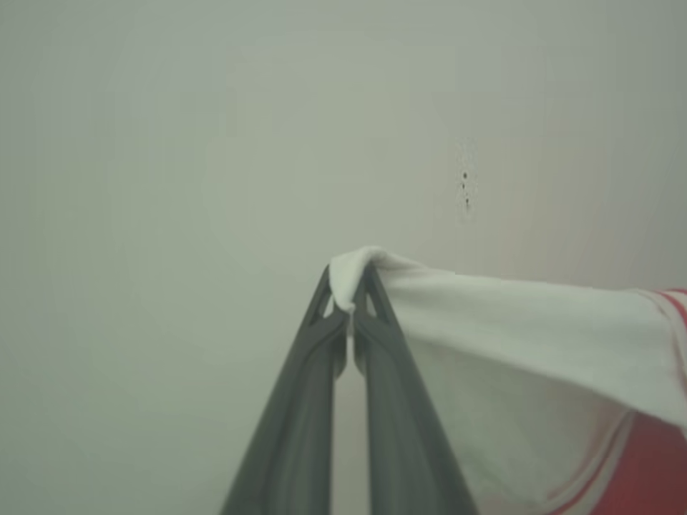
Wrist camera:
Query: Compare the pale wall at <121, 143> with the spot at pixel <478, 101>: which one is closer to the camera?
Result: The pale wall at <121, 143>.
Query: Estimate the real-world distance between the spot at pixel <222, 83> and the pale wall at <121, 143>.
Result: 11.6 cm.
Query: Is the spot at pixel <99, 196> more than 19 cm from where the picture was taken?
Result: Yes.
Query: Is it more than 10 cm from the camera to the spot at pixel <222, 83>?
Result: Yes.
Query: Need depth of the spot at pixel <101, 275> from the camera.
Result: 33.3 cm.
